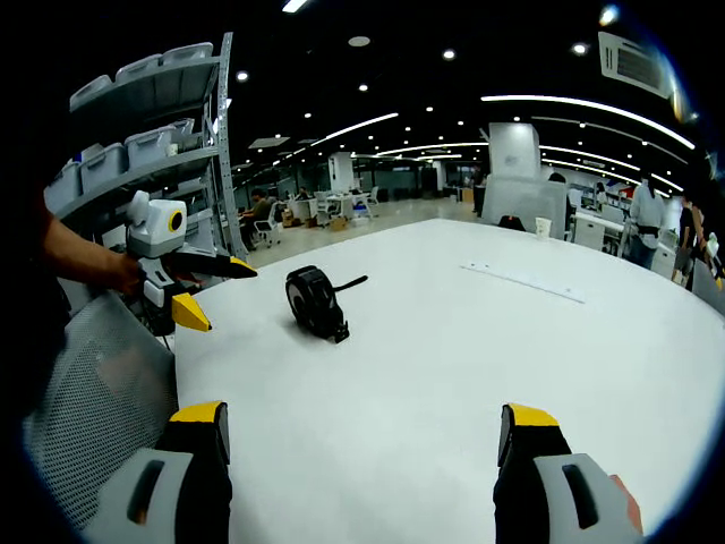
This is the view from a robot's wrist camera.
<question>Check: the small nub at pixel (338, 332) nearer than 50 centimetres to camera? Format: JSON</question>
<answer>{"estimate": true}</answer>
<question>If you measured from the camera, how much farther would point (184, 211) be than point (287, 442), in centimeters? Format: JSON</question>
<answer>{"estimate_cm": 5.3}</answer>
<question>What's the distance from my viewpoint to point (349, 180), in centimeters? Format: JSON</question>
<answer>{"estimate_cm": 547.7}</answer>
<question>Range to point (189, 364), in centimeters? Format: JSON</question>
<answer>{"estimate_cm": 27.1}</answer>
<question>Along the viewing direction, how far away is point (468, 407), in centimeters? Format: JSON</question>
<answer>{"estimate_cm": 19.2}</answer>
